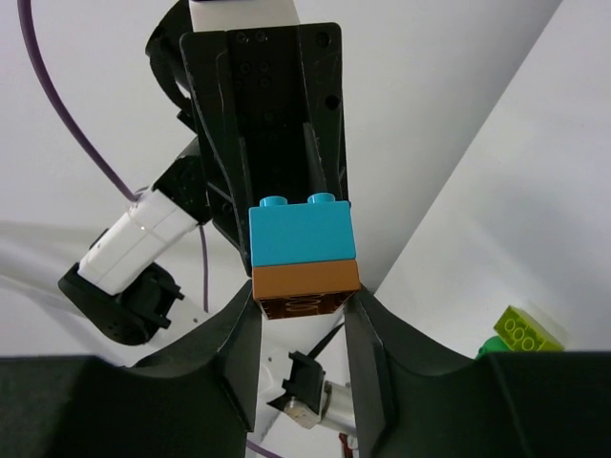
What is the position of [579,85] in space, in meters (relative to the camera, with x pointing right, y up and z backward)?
(0.330, 0.184, -0.459)

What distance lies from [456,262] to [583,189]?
0.198 m

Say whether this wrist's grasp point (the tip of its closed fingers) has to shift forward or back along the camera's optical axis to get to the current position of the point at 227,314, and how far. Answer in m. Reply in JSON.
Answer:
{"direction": "back", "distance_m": 0.044}

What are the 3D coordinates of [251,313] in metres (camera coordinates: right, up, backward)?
(-0.018, -0.024, -0.111)

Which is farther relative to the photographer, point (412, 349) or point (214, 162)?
point (214, 162)

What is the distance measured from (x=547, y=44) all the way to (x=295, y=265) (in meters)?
0.648

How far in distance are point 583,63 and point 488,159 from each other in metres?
0.167

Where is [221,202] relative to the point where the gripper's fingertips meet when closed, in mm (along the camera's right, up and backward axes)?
(-48, 39, -64)

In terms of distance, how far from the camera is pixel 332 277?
114 millimetres

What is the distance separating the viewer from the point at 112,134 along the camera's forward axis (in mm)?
711

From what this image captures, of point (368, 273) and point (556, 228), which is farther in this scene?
point (368, 273)

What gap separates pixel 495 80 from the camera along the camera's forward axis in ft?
2.304

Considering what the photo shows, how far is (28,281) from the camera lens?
34.36 inches

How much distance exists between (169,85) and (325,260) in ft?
0.750

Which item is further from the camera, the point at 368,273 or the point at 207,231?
the point at 368,273

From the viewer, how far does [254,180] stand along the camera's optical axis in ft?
0.723

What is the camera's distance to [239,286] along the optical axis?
0.886 metres

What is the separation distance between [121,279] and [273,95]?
0.307m

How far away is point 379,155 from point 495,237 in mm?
343

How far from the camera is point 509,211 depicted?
0.485 m

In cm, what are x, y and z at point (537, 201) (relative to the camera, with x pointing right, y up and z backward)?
(26.8, 3.8, -44.3)

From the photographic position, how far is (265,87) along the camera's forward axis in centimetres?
20.2

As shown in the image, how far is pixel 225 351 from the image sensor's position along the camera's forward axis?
7.9 centimetres

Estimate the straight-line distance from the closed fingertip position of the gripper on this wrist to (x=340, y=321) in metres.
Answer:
0.807

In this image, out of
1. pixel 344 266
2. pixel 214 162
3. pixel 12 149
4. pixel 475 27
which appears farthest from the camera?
pixel 12 149

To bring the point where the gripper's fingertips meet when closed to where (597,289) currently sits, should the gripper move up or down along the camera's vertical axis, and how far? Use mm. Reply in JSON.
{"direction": "down", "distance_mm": 28}

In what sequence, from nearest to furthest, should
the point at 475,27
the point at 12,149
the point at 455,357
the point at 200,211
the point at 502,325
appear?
the point at 455,357 < the point at 200,211 < the point at 502,325 < the point at 475,27 < the point at 12,149
